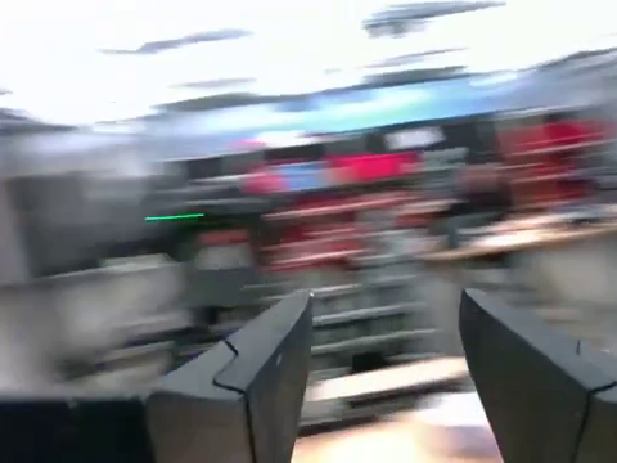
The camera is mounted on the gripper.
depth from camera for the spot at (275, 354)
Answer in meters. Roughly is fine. 0.07 m
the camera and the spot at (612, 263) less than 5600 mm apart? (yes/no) yes
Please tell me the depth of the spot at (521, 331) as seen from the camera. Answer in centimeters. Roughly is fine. 8 cm
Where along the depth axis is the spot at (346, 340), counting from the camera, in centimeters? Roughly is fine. 240 cm
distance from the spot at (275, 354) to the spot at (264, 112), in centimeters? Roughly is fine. 357 cm
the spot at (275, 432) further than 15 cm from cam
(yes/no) no
